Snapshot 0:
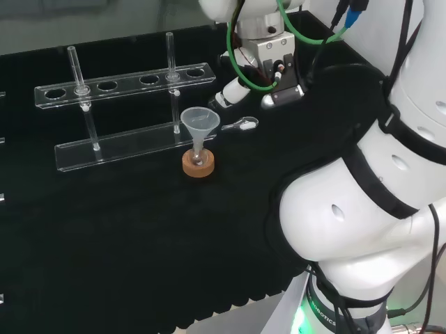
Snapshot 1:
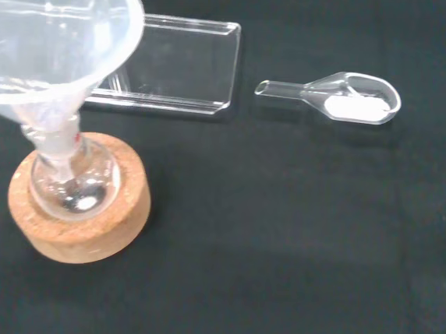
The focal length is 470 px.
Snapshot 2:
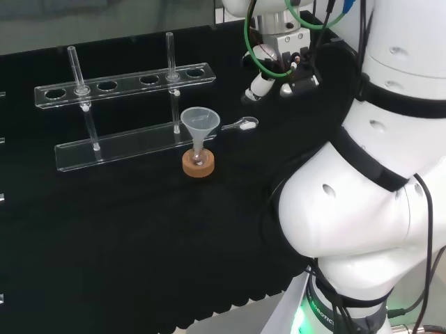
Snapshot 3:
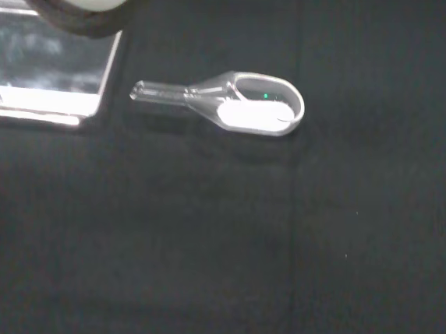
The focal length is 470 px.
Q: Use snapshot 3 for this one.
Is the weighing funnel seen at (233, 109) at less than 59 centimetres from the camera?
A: Yes.
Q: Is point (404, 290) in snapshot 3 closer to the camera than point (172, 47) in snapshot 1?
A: Yes.
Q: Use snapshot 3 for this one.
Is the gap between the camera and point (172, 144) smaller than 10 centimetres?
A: No.
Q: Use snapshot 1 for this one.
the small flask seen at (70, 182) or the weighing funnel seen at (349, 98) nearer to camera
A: The small flask.
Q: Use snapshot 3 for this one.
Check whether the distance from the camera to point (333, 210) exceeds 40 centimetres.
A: No.
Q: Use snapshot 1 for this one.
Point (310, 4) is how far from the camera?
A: 44.3 centimetres.
